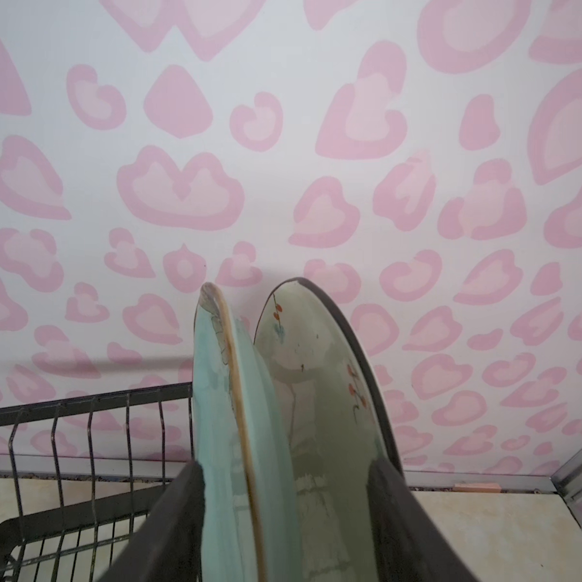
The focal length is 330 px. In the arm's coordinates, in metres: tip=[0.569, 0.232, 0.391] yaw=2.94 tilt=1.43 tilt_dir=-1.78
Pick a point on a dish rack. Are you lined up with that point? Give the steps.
Dish rack: pixel (23, 554)
Where the gripper would land if lowered vertically: (278, 486)
Gap right in the image ~ -0.243 m
Gap up in the image ~ 0.091 m (measured in the arm's xy plane; from this camera angle, the point appears below the landing spot)
Image right, in the arm's axes = (cos(yaw), sin(yaw)) = (cos(2.94), sin(2.94)) = (-0.980, 0.200)
Image up, in the arm's axes = (-sin(yaw), cos(yaw)) = (-0.200, -0.980)
Move = gap right * image right + gap up * image up = -0.243 * (-0.980, 0.200) + 0.091 * (-0.200, -0.980) = (0.220, -0.138) m
Target = tip + move = (0.569, 0.232) + (0.220, -0.138) = (0.789, 0.094) m
Distance to move = sqrt(0.220**2 + (-0.138)**2) = 0.260 m
Lined up (within 0.02 m)? 0.260 >= 0.02, so no
